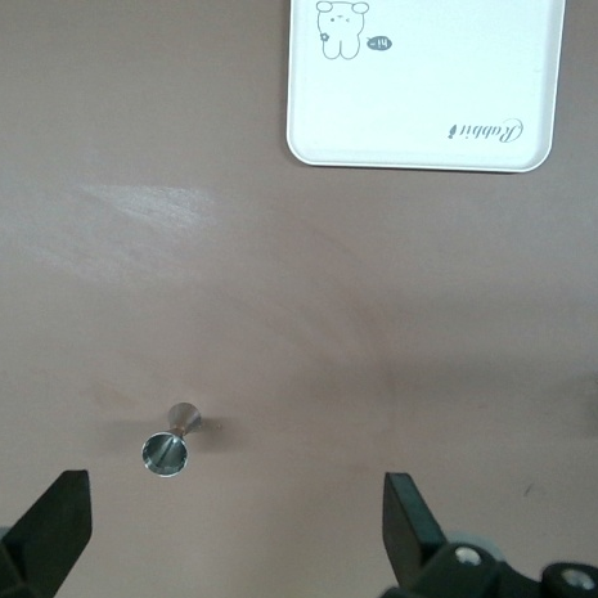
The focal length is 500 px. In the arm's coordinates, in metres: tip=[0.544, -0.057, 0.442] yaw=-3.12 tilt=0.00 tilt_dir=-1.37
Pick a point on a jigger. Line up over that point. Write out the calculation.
Jigger: at (171, 445)
Spot straight below the gripper: (260, 334)
Error right in the picture ≈ -0.093 m
Error up in the picture ≈ -0.104 m
Picture right, in the arm's axes = (cos(yaw), sin(yaw)) = (cos(-3.12), sin(-3.12)) = (-1.000, -0.022)
Picture up, in the arm's axes = (-sin(yaw), cos(yaw)) = (0.022, -1.000)
Move = error right · picture right + error up · picture up = -0.093 · (-1.000, -0.022) + (-0.104) · (0.022, -1.000) = (0.091, 0.106) m
Goal = tip + move = (0.544, -0.057) + (0.091, 0.106) = (0.635, 0.049) m
Distance to move = √(0.091² + 0.106²) = 0.140 m
Lined up already (within 0.02 m)? 0.140 ≥ 0.02, so no
